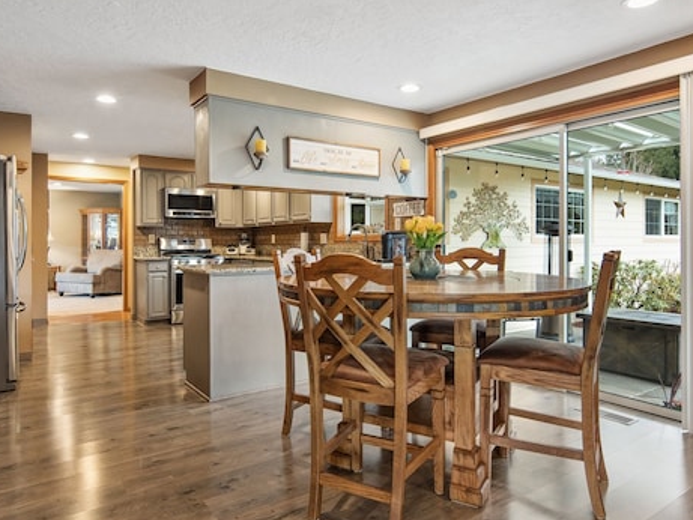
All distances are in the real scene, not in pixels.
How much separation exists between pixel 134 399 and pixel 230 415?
858 millimetres

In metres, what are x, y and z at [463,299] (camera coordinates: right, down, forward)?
(0.44, 0.15, 1.95)

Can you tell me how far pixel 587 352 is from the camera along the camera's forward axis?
81.1 inches

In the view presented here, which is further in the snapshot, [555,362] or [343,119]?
[343,119]

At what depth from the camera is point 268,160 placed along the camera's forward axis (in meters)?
4.04

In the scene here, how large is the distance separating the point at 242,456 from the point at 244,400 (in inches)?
39.3

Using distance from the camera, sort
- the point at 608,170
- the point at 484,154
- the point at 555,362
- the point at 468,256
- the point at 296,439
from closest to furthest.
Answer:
the point at 555,362, the point at 296,439, the point at 468,256, the point at 608,170, the point at 484,154

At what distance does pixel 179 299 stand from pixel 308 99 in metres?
4.17

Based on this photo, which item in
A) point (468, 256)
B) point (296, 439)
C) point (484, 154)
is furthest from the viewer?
point (484, 154)

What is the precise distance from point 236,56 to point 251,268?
148 centimetres

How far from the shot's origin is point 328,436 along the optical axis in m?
2.92

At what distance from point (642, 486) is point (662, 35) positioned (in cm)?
254

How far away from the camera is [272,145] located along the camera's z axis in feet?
13.3

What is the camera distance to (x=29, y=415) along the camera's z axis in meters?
3.31

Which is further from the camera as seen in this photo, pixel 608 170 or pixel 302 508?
pixel 608 170

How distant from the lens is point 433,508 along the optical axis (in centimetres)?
212

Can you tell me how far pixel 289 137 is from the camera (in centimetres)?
413

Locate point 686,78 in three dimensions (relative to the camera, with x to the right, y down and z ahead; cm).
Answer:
(198, -105, 310)

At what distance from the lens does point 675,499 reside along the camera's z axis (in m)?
2.21

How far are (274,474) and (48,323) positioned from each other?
19.3 ft

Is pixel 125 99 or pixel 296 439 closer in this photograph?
pixel 296 439

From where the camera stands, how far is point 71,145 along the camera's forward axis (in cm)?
640

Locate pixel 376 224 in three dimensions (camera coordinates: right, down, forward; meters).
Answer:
(0.31, -0.37, 5.48)
